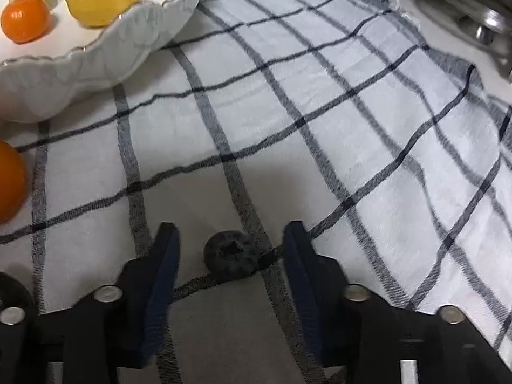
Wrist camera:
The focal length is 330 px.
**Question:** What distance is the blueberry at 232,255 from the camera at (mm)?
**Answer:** 127 mm.

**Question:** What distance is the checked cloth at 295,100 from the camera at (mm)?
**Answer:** 212 mm.

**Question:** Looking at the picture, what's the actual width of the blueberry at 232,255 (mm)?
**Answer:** 24 mm.

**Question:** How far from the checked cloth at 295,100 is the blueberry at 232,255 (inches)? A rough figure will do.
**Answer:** 5 in.

